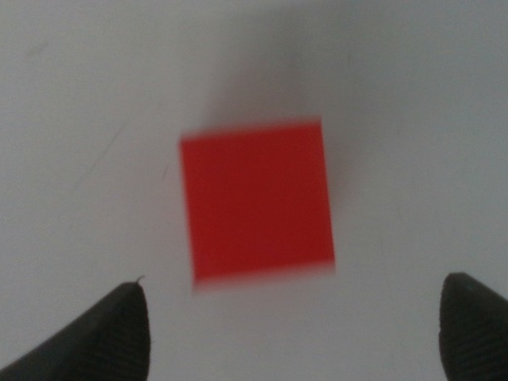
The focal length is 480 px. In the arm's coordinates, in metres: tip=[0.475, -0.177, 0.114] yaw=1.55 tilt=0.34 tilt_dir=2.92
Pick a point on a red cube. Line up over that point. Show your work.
Red cube: at (255, 201)
Where the gripper would land: (285, 269)
Offset right in the image ≈ -0.009 m
Offset up in the image ≈ 0.024 m
Image right, in the arm's axes = (cos(yaw), sin(yaw)) = (cos(1.55), sin(1.55)) = (0.021, 1.000)
Image up, in the arm's axes = (-sin(yaw), cos(yaw)) = (-1.000, 0.021)
Move = offset right · image right + offset up · image up = -0.009 · (0.021, 1.000) + 0.024 · (-1.000, 0.021) = (-0.024, -0.008) m
Goal = tip + move = (0.475, -0.177) + (-0.024, -0.008) = (0.451, -0.185) m
Length of the move = √((-0.024)² + (-0.008)²) = 0.025 m
Already lined up (within 0.02 m)? 0.025 ≥ 0.02, so no
